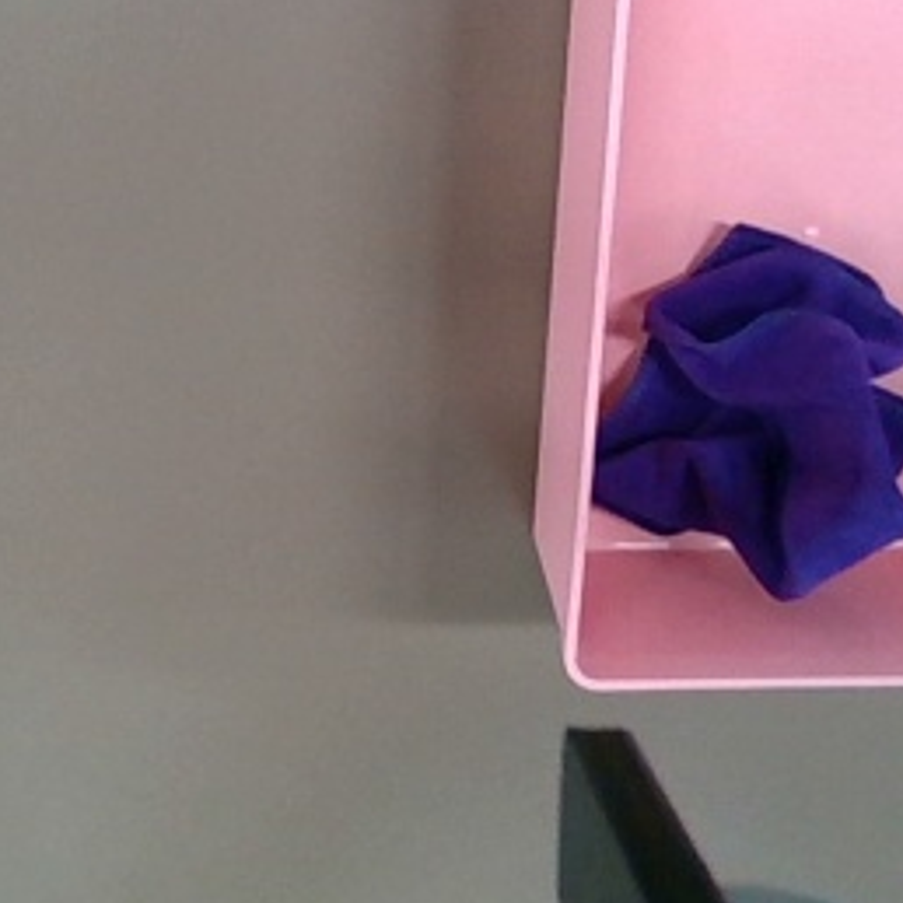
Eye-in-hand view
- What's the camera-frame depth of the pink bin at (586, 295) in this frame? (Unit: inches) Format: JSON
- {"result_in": 20.1}
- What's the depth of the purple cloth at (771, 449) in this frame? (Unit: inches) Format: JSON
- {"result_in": 22.8}
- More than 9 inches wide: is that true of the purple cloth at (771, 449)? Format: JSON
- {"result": false}
